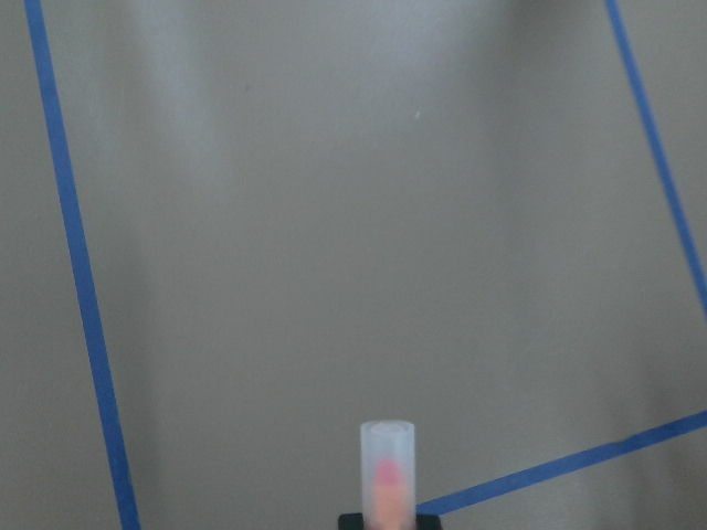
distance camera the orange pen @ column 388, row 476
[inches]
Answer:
approx. 5.7 in
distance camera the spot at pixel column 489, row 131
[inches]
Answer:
approx. 16.7 in
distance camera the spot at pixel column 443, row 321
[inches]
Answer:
approx. 15.1 in
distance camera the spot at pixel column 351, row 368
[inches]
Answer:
approx. 14.4 in
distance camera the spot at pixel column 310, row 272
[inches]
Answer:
approx. 14.9 in
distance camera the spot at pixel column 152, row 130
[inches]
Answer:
approx. 15.1 in
